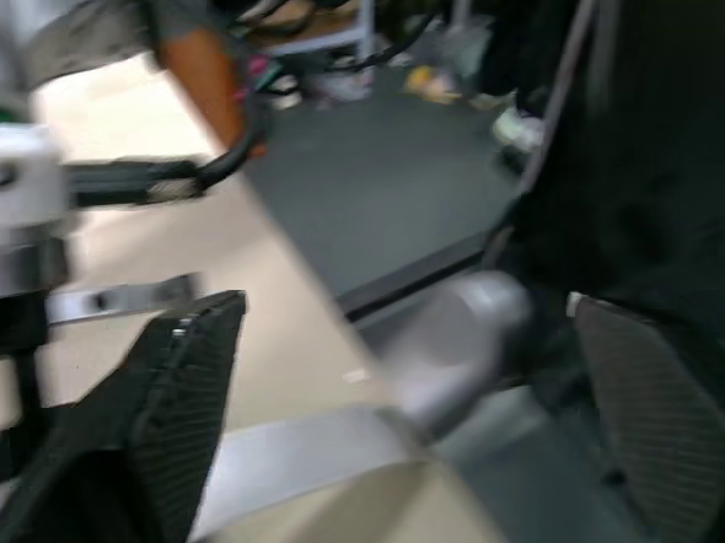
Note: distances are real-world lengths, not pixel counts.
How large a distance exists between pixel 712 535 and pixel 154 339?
0.081m

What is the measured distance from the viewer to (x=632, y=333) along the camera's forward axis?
0.079 metres

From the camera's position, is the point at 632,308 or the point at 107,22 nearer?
the point at 632,308

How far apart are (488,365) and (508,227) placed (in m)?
0.138

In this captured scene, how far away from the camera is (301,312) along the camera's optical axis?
0.749 ft

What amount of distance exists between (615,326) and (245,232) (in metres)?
0.208

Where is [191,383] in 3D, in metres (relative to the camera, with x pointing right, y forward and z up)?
(-0.025, 0.071, -0.017)

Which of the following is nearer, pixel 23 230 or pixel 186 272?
pixel 23 230

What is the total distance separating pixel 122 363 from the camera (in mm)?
67

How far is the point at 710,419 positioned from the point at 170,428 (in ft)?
0.234

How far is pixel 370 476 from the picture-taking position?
0.177 meters

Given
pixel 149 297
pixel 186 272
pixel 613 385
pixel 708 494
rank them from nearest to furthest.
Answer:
pixel 708 494
pixel 613 385
pixel 149 297
pixel 186 272

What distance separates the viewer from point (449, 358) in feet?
1.218

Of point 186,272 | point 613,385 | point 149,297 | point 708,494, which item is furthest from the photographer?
point 186,272

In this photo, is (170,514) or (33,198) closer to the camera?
(170,514)

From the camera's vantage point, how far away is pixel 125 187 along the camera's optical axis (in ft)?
0.450

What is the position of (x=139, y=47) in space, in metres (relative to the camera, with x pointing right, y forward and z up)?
(-0.098, 0.210, 0.098)

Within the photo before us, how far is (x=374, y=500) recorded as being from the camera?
17.0 cm

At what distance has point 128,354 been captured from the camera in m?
0.069

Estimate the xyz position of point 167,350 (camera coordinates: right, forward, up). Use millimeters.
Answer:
(-27, 68, -11)

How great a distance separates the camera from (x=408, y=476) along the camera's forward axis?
7.00 inches

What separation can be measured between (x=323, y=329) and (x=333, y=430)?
5.1 cm
